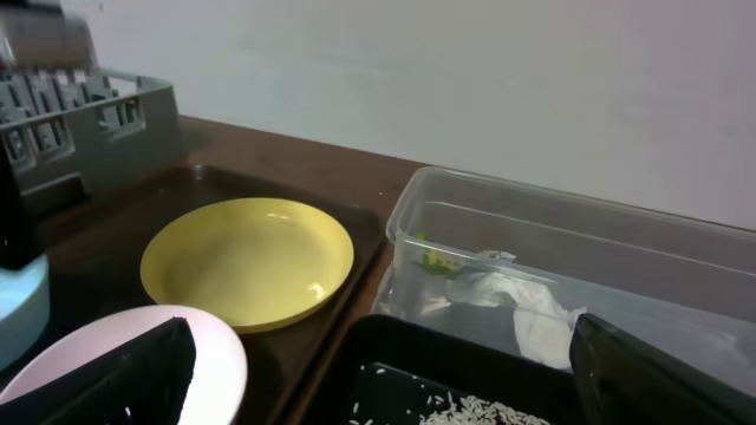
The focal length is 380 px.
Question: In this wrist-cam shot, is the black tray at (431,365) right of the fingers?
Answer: Yes.

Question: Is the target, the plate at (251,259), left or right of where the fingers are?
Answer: Left.

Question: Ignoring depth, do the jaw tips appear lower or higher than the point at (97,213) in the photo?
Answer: Lower.

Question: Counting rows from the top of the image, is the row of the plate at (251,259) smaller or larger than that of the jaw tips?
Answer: Smaller.

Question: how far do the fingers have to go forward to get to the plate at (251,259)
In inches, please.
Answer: 9.5 in.

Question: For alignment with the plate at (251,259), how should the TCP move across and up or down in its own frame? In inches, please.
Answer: 4.7 in to the left, 4.9 in down.

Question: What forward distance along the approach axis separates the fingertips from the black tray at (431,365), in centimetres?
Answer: 13.0 cm.

